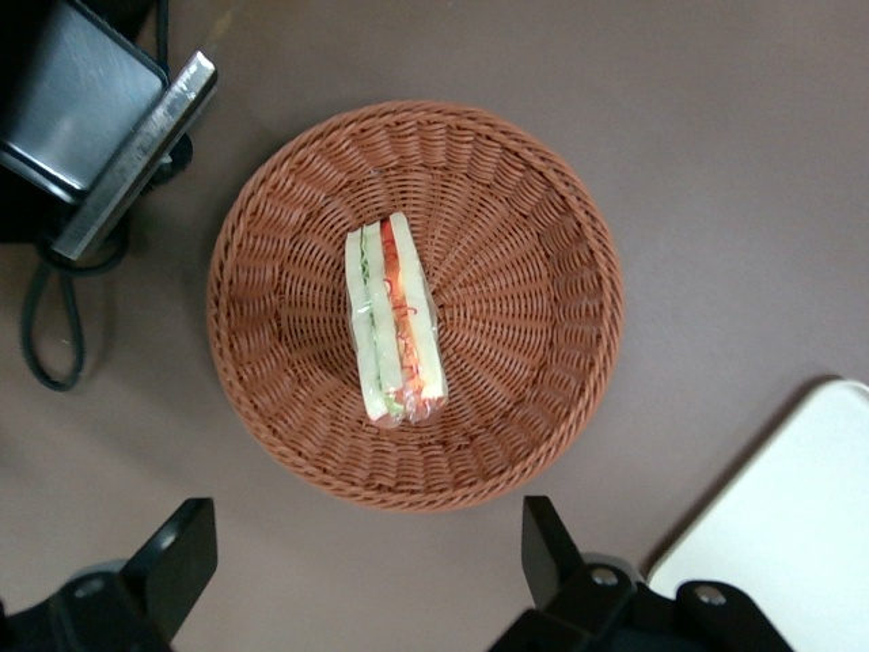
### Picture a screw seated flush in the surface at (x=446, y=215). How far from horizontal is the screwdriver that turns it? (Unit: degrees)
83°

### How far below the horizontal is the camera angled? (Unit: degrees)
81°

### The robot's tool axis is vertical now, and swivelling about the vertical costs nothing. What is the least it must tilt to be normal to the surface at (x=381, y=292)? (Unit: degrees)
44°

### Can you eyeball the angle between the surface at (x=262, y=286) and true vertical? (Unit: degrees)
29°

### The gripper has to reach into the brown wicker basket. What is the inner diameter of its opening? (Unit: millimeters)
276 millimetres

